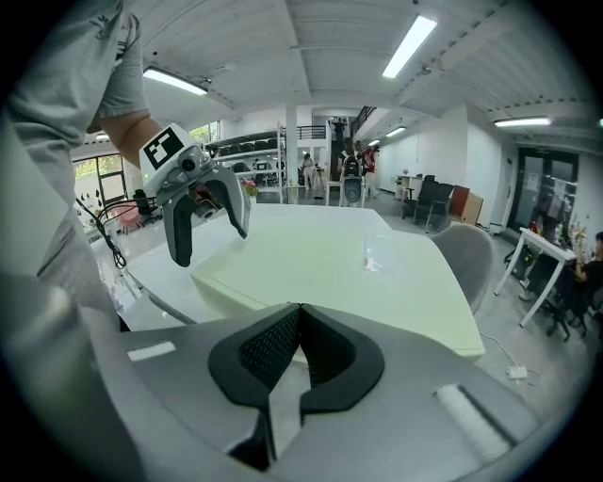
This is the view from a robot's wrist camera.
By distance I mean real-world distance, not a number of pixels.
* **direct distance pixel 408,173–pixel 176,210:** 5.40 m
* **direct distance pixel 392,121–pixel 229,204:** 5.46 m
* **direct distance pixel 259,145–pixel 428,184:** 3.95 m
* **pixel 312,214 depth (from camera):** 0.61 m
